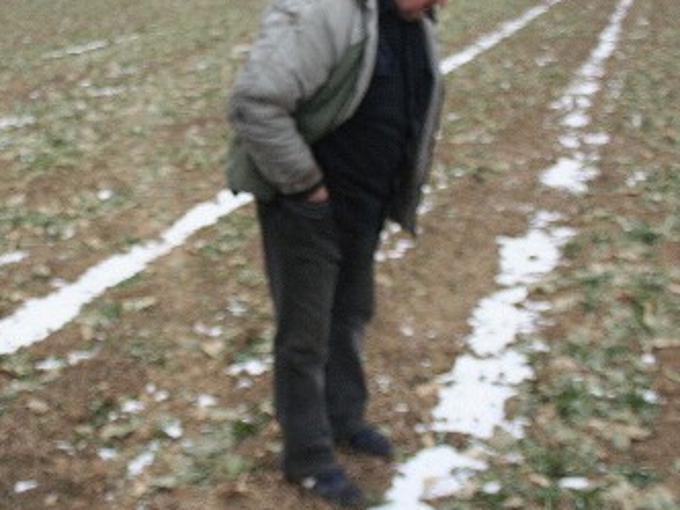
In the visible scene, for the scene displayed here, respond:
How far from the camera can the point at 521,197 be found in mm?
7998

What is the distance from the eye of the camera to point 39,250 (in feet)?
21.2

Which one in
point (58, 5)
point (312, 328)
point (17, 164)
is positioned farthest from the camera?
point (58, 5)

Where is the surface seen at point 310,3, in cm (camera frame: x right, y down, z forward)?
(-11, -94, 308)

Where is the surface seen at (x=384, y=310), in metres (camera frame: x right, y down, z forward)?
(0.29, 0.37, 5.75)

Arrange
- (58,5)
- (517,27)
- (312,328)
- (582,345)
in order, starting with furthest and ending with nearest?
1. (58,5)
2. (517,27)
3. (582,345)
4. (312,328)

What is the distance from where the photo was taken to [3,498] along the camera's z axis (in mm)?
3869

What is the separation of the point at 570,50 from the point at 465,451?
12420mm

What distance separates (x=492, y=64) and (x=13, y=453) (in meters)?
11.4

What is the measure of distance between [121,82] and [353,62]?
998cm

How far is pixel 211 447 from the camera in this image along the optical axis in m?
4.29

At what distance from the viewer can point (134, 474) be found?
4.08 metres

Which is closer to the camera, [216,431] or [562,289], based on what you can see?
[216,431]

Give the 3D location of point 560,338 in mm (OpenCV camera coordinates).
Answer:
(1351, 511, 5434)

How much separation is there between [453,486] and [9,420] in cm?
233

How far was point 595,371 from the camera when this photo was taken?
5.09m

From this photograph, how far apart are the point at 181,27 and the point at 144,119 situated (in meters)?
8.91

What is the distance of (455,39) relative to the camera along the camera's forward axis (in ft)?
53.9

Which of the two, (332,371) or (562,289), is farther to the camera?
(562,289)

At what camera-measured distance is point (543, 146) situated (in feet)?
31.4

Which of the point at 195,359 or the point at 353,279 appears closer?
the point at 353,279

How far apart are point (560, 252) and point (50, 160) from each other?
5.14 m

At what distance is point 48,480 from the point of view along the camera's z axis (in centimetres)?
401
